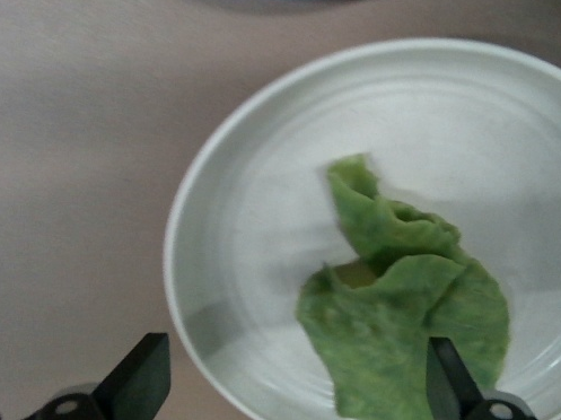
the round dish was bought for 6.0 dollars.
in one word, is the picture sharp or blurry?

blurry

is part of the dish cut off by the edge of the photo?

yes, on the right side

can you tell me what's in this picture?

a crumpled, leafy-looking green thing sits on a round white plate on a plain brownish surface, with two dark gripper fingers at the bottom.

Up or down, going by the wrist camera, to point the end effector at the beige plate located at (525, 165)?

Up

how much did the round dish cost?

it cost 6.0 dollars.

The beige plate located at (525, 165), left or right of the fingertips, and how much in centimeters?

Right: 8.8 centimeters

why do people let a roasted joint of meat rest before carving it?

resting helps the meat hold on to its juices when it's cut.

